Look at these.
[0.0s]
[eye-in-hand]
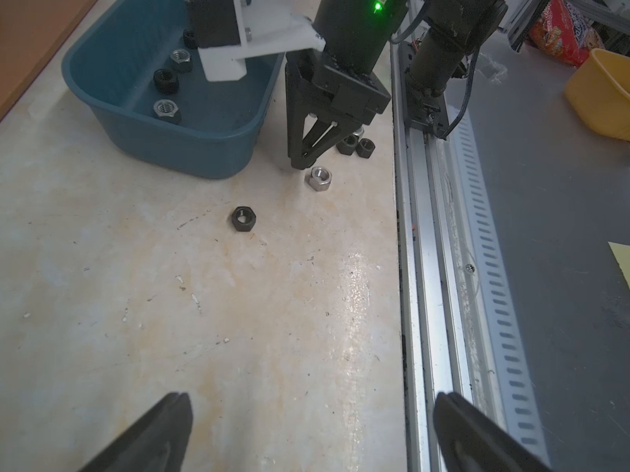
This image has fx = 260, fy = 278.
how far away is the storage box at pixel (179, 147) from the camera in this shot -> I'd estimate 23.3 cm.
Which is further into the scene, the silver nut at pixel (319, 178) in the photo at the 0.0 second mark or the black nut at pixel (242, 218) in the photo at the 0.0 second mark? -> The farther one is the silver nut.
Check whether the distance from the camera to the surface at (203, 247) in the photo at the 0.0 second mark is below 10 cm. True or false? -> false
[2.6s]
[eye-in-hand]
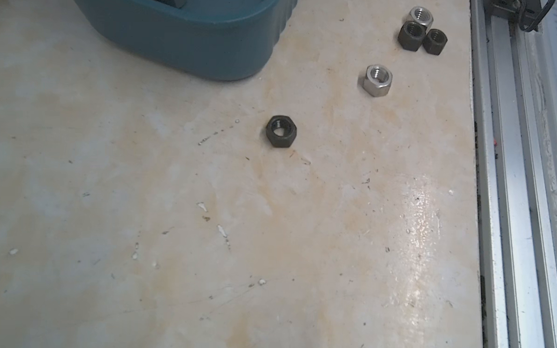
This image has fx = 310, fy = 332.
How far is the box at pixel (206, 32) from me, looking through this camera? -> I'd say 23.2 cm.
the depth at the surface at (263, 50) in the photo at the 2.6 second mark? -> Maybe 25.4 cm.
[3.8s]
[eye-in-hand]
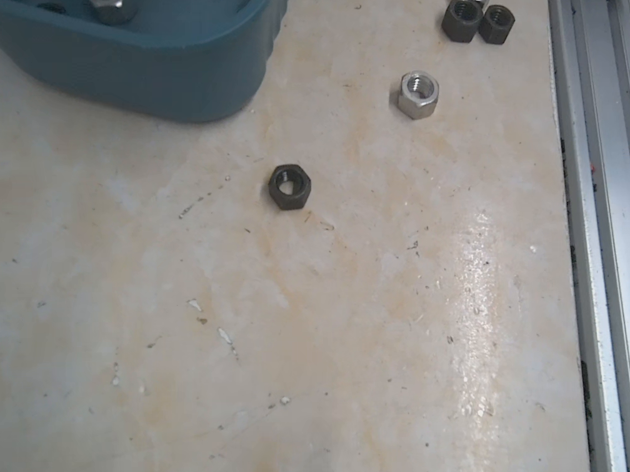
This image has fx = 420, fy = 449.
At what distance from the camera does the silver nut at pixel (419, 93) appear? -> 26.6 cm, roughly.
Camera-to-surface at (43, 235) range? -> Close to 22.6 cm.
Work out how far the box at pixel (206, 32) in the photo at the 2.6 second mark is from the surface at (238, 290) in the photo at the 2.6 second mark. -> Roughly 15.9 cm.
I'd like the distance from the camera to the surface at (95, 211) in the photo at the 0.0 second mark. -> It's about 22.3 cm away.
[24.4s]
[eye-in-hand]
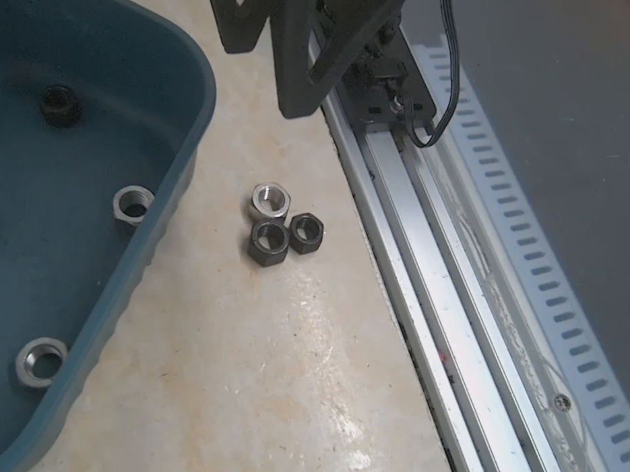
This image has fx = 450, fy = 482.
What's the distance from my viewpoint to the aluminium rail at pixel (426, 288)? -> Approximately 29.2 cm.
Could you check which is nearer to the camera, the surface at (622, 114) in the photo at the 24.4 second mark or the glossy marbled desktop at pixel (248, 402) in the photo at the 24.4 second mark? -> The glossy marbled desktop at pixel (248, 402) in the photo at the 24.4 second mark, I think.
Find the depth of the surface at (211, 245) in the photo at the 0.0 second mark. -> It's about 23.6 cm away.
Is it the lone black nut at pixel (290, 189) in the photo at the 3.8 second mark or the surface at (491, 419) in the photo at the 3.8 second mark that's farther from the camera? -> I'd go with the lone black nut at pixel (290, 189) in the photo at the 3.8 second mark.
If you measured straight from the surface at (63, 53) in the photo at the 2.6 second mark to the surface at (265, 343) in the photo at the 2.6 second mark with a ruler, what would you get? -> I get 24.4 cm.
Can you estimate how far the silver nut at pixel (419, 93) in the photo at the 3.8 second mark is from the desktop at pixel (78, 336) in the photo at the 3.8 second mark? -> I get 22.4 cm.
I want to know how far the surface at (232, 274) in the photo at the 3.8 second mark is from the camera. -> The surface at (232, 274) in the photo at the 3.8 second mark sits about 22.0 cm away.
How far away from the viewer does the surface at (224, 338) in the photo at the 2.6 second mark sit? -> Estimated at 19.2 cm.
